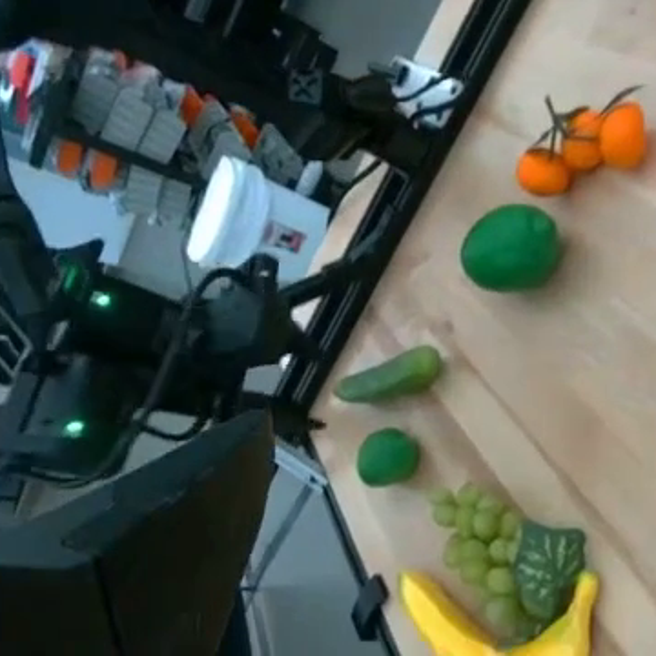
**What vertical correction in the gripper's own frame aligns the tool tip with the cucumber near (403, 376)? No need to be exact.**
18 cm down

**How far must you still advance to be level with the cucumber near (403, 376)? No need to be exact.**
about 40 cm

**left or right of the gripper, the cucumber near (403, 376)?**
left

